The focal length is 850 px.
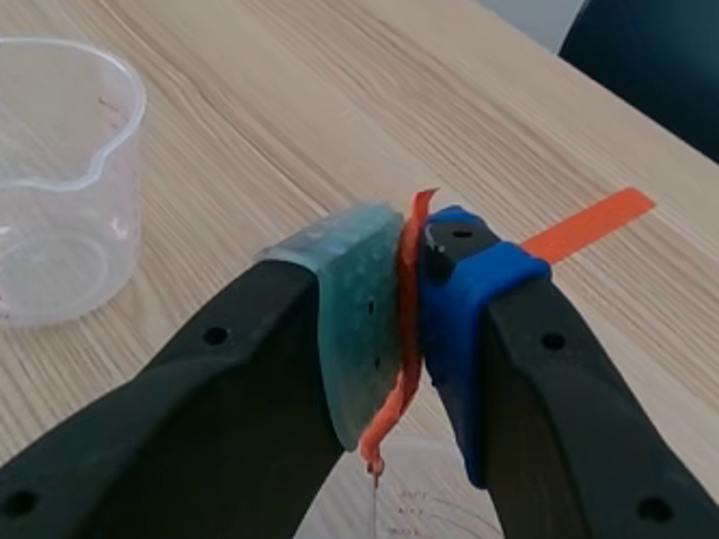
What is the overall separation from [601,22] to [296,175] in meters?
0.273

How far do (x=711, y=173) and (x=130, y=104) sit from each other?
309mm

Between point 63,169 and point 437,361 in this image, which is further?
point 63,169

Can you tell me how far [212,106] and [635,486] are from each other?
0.429 meters

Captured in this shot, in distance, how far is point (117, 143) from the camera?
30.1 cm

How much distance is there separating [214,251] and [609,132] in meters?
0.236

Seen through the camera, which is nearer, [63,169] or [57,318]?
[57,318]

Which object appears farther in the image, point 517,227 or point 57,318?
point 517,227

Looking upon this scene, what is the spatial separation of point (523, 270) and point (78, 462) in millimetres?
53

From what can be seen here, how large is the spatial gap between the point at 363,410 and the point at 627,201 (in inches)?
13.73

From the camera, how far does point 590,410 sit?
2.98 inches

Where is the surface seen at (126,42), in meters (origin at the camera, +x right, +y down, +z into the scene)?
(-0.134, -0.133, 0.509)

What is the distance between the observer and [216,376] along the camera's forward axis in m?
0.085

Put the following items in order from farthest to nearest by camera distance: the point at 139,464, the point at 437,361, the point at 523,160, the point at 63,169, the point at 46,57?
the point at 523,160 → the point at 63,169 → the point at 46,57 → the point at 437,361 → the point at 139,464

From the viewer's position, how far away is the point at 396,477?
12.49 inches

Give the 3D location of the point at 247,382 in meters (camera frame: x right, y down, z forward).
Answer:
(-0.011, 0.011, 0.090)

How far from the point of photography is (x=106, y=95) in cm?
35.5

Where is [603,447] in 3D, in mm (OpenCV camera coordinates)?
(21, 15, 71)

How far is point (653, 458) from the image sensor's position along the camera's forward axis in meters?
0.069

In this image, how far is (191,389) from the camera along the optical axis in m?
0.083

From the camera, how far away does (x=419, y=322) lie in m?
0.120

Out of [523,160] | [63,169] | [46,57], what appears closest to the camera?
[46,57]

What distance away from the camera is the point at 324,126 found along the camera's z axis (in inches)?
18.26
